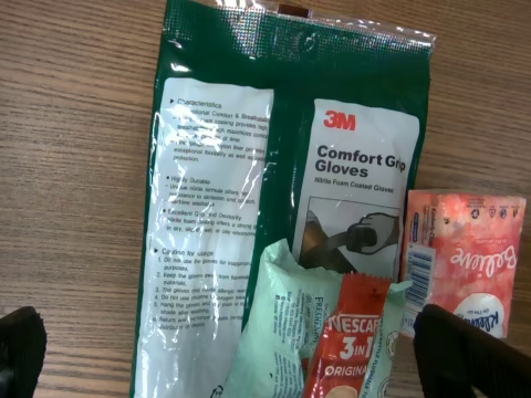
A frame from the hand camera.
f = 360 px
How far must I push the gripper forward so the fingertips line up with the red sachet at pixel 345,344? Answer: 0.024 meters
left or right of the gripper, the red sachet at pixel 345,344? Answer: right
For alignment with the red sachet at pixel 345,344, how much vertical motion in the tool frame does the gripper need? Answer: down: 0.033 meters
